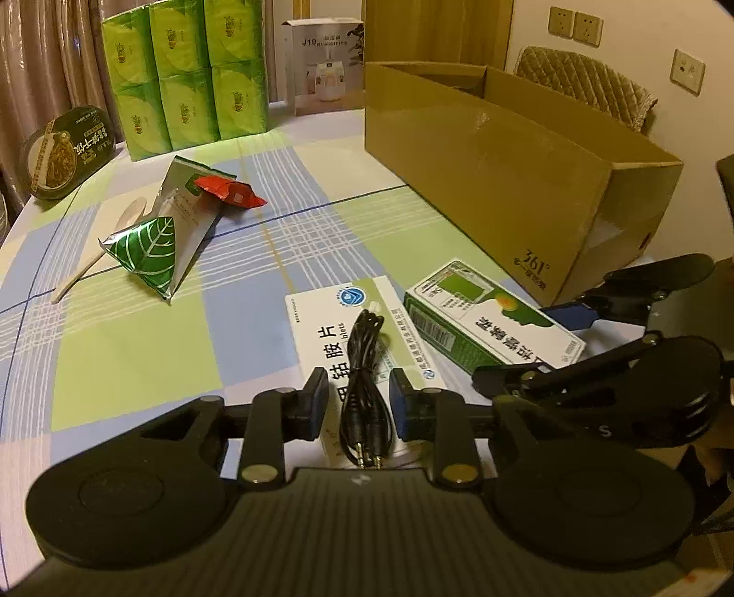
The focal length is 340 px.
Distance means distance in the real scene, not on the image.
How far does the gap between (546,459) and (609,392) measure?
0.069m

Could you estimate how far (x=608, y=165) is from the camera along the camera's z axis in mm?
151

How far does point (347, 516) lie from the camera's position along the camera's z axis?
1.95 inches

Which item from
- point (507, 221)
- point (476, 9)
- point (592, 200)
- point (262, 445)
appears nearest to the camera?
point (262, 445)

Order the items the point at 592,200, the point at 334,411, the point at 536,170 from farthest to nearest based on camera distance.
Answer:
the point at 536,170 → the point at 592,200 → the point at 334,411

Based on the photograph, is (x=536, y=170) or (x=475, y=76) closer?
(x=536, y=170)

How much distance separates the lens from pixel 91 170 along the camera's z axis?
41.8 cm

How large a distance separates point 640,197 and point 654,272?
88 millimetres

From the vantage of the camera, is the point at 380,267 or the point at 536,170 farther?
the point at 380,267

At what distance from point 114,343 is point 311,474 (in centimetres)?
23.3

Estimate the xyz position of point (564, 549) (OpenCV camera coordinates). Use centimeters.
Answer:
(3.2, 4.0, 3.5)

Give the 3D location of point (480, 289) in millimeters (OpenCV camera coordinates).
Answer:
(78, -2, 214)

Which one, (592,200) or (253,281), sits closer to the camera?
(592,200)

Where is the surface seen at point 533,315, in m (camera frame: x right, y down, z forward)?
(0.109, 0.014, 0.196)

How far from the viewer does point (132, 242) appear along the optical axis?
9.24 inches

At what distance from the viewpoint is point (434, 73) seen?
0.390 metres

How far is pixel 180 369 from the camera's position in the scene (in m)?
0.200

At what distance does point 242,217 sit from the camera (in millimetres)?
326

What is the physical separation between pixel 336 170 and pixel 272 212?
11.1cm

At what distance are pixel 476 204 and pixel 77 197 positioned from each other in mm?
545

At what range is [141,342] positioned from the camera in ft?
0.699

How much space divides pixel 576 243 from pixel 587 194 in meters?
0.036

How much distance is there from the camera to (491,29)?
2.310 ft
